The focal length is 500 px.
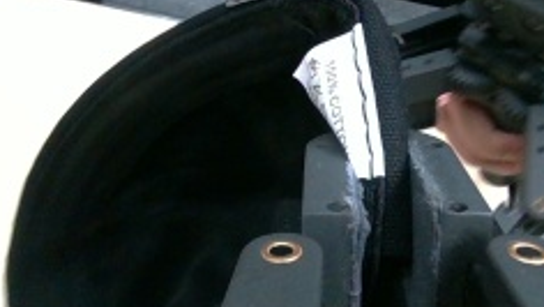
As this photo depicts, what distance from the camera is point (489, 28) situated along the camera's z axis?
0.701 ft

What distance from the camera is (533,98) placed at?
19.6cm

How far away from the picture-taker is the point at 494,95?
21.3 centimetres

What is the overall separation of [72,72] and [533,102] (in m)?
0.332

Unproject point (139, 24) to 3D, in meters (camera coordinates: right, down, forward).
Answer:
(-0.112, -0.111, 0.442)

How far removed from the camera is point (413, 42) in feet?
0.759

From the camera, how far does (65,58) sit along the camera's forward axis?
1.338 ft

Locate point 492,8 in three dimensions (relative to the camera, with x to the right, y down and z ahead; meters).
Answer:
(0.094, -0.062, 0.203)

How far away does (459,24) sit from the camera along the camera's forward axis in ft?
0.743

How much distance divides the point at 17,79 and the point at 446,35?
0.311 meters

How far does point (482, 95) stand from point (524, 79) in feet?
0.073

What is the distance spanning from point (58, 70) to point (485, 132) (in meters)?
0.316

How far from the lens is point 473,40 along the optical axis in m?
0.213

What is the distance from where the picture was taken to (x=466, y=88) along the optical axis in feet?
0.712

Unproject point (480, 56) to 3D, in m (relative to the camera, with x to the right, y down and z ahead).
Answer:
(0.092, -0.043, 0.210)

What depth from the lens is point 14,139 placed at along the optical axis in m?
0.352
